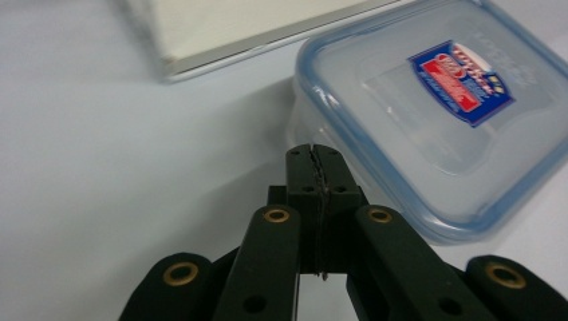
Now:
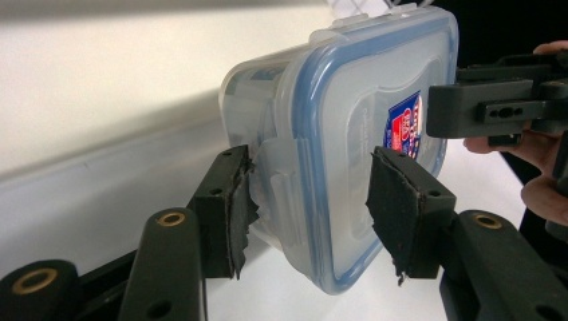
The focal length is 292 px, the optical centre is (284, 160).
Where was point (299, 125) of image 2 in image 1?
moved
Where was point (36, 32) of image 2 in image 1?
out of view
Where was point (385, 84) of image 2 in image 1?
moved
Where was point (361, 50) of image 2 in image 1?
moved
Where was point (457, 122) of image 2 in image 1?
moved
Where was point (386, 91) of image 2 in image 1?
moved
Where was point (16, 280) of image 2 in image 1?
on the gripper
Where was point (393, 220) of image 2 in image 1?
on the gripper
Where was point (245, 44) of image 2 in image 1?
out of view
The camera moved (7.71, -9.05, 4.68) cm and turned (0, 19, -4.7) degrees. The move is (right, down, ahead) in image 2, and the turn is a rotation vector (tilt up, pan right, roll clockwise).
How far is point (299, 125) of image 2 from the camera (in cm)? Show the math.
Same point in image 1: it moved, so can't triangulate
Depth by eye ≈ 8.1 cm
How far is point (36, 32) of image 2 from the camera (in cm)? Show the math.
Same point in image 1: out of view, so can't triangulate
Depth by eye ≈ 15.1 cm
